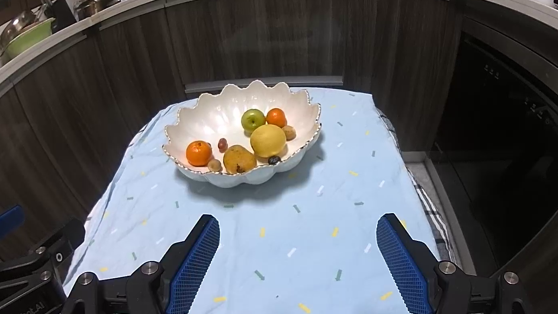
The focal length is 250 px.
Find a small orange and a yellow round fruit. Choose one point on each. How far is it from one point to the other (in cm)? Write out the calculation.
Small orange: at (199, 151), depth ≈ 39.9 cm
Yellow round fruit: at (268, 140), depth ≈ 40.4 cm
Offset in the image plane ≈ 12.1 cm
Depth offset = 40.4 - 39.9 = 0.5 cm
Total distance = √(offset in the image plane² + depth offset²) = √(12.1² + 0.5²) = 12.1 cm
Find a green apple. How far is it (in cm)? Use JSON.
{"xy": [252, 118], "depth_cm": 45.9}
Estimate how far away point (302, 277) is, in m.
0.27
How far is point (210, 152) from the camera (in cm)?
41.4
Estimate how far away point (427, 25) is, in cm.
66.3
